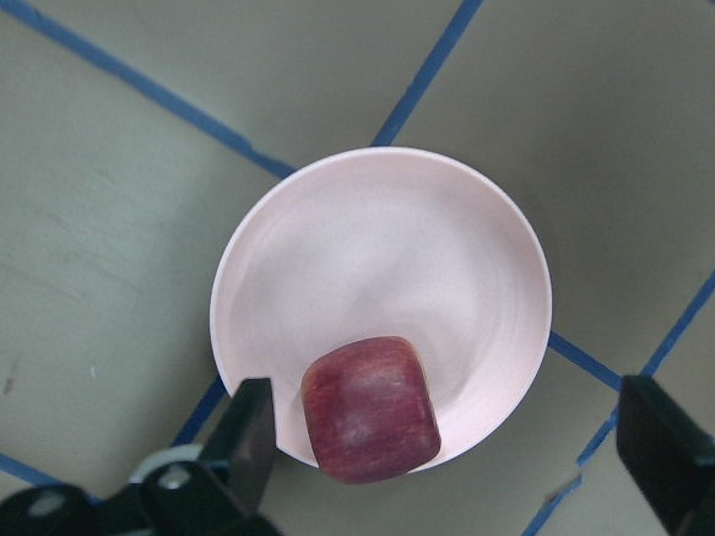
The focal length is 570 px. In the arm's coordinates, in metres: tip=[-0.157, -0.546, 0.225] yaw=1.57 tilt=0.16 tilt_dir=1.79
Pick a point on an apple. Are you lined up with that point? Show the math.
Apple: at (366, 401)
Spot straight below the gripper: (378, 268)
Error right in the picture: about -0.014 m
Error up in the picture: about -0.055 m
Picture right, in the arm's axes = (cos(yaw), sin(yaw)) = (cos(1.57), sin(1.57)) = (0.001, 1.000)
Picture up, in the arm's axes = (-sin(yaw), cos(yaw)) = (-1.000, 0.001)
Move = error right * picture right + error up * picture up = -0.014 * (0.001, 1.000) + (-0.055) * (-1.000, 0.001) = (0.055, -0.014) m
Target = tip + move = (-0.157, -0.546) + (0.055, -0.014) = (-0.102, -0.560) m
Distance to move = sqrt(0.055^2 + (-0.014)^2) = 0.057 m
Lined up (within 0.02 m)? 0.057 >= 0.02, so no
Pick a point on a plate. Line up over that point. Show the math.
Plate: at (380, 241)
Spot straight below the gripper: (378, 268)
Error right in the picture: about 0.002 m
Error up in the picture: about 0.017 m
Picture right, in the arm's axes = (cos(yaw), sin(yaw)) = (cos(1.57), sin(1.57)) = (0.001, 1.000)
Picture up, in the arm's axes = (-sin(yaw), cos(yaw)) = (-1.000, 0.001)
Move = error right * picture right + error up * picture up = 0.002 * (0.001, 1.000) + 0.017 * (-1.000, 0.001) = (-0.017, 0.002) m
Target = tip + move = (-0.157, -0.546) + (-0.017, 0.002) = (-0.174, -0.544) m
Distance to move = sqrt((-0.017)^2 + 0.002^2) = 0.017 m
Lined up already (within 0.02 m)? 0.017 < 0.02, so yes
